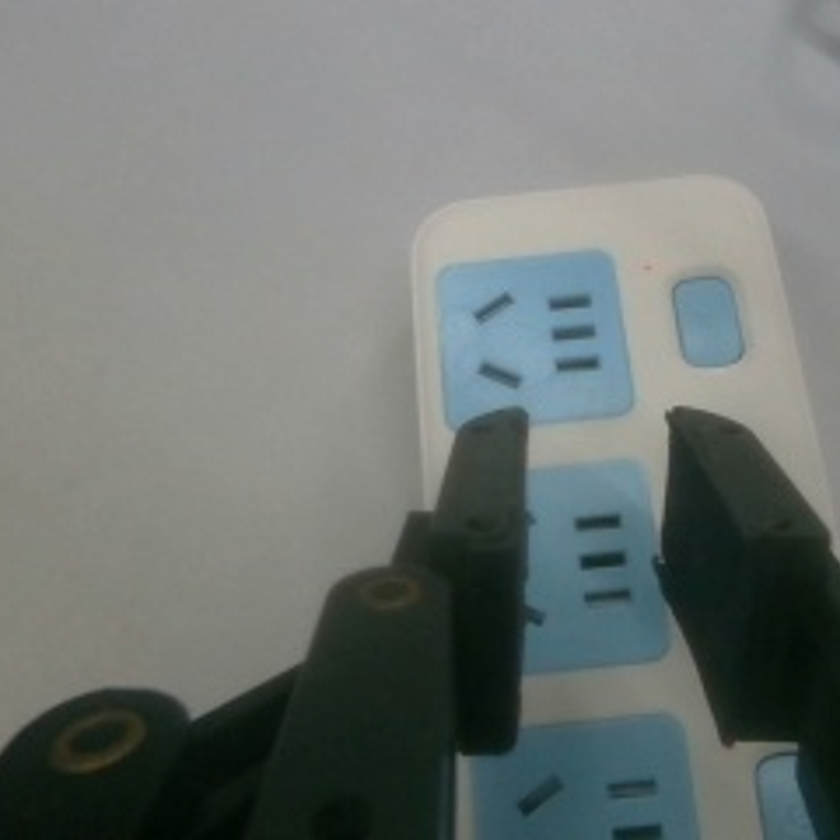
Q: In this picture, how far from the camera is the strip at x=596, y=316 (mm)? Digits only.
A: 143
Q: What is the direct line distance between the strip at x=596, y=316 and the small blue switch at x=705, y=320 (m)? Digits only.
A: 0.020
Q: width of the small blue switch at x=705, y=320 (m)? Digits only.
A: 0.011
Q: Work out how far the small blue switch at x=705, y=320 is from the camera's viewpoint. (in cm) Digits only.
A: 14.3
